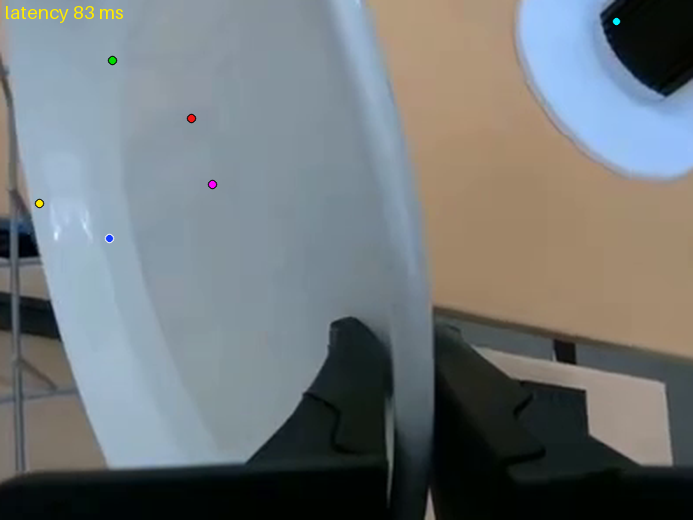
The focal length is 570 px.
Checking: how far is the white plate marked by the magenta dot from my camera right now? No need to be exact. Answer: Around 0.15 m
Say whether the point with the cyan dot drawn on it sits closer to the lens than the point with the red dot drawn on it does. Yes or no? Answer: No
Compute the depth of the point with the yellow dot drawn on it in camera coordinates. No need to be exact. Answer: Around 0.20 m
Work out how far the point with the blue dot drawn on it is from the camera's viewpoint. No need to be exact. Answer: Around 0.20 m
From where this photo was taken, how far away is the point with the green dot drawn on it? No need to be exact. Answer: Around 0.17 m
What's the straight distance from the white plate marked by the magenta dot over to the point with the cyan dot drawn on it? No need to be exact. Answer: Around 0.60 m
